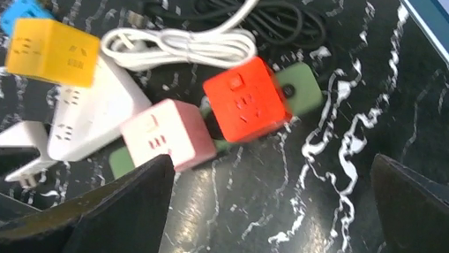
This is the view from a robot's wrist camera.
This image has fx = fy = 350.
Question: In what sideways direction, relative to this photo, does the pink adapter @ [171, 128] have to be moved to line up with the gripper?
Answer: right

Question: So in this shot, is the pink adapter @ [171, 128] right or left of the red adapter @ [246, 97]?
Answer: left

